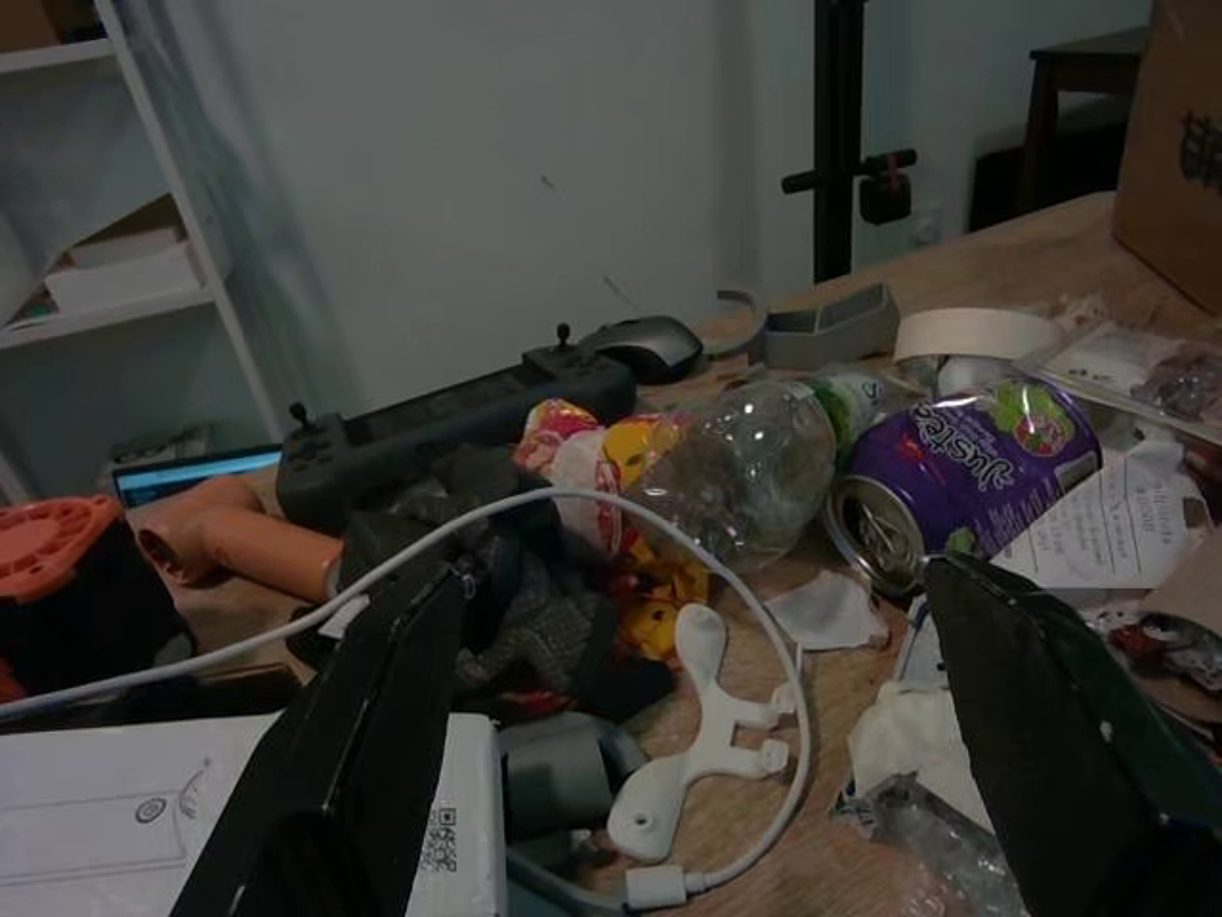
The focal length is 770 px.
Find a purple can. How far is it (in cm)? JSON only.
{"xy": [957, 472], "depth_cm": 28.3}
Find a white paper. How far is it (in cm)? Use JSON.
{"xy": [1117, 533], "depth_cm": 25.9}
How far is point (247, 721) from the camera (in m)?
0.19
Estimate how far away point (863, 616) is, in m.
0.28
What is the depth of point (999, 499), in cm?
28.1
